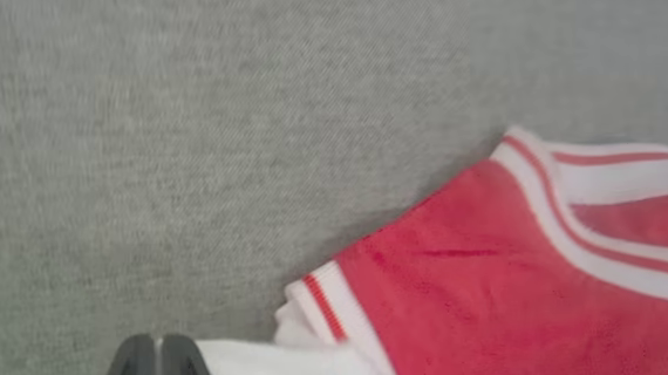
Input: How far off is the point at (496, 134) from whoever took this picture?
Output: 208 millimetres, roughly.
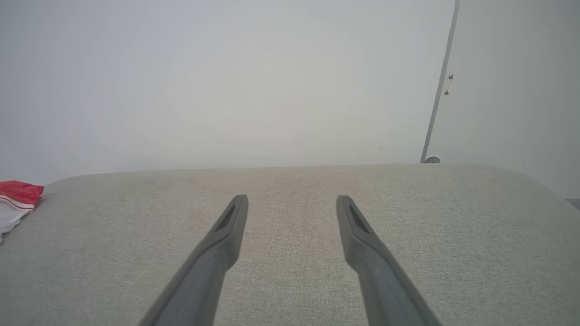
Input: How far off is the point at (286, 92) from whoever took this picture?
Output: 550 millimetres, roughly.
